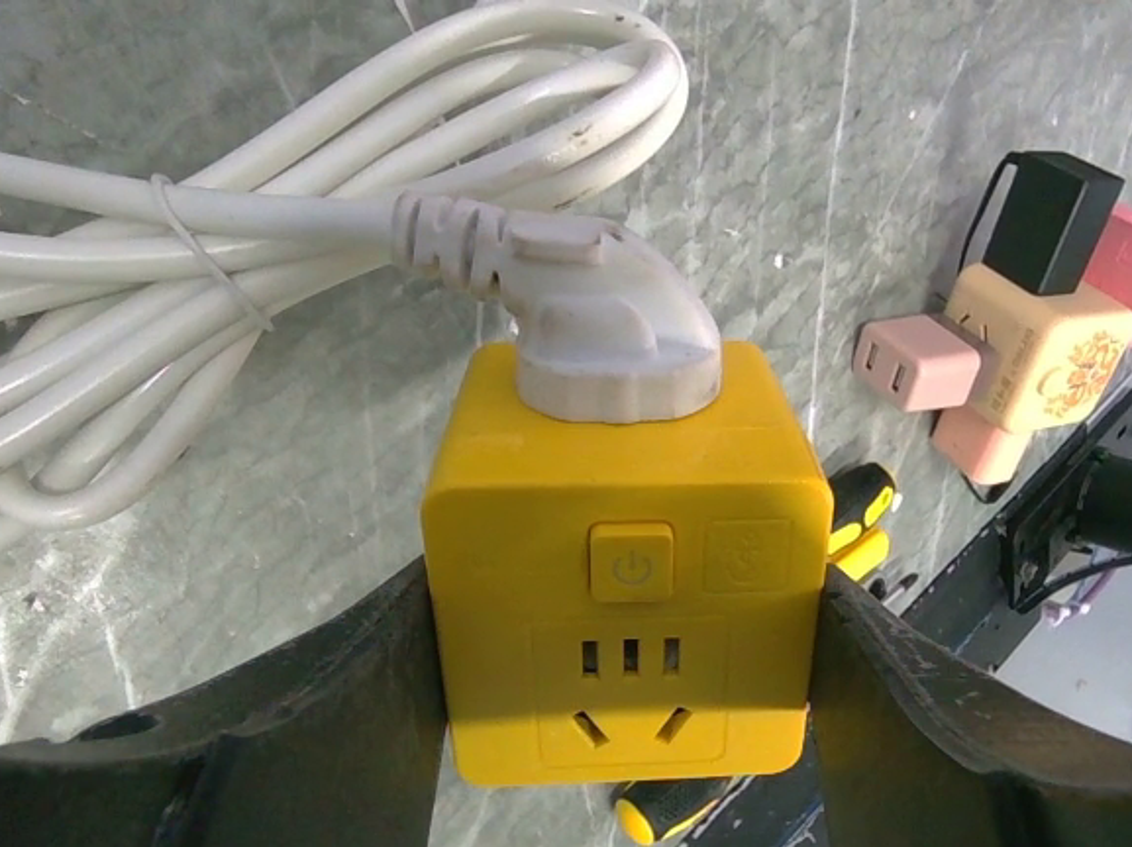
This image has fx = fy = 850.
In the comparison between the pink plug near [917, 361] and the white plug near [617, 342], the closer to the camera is the white plug.
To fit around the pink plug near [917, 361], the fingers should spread 5.2 centimetres.
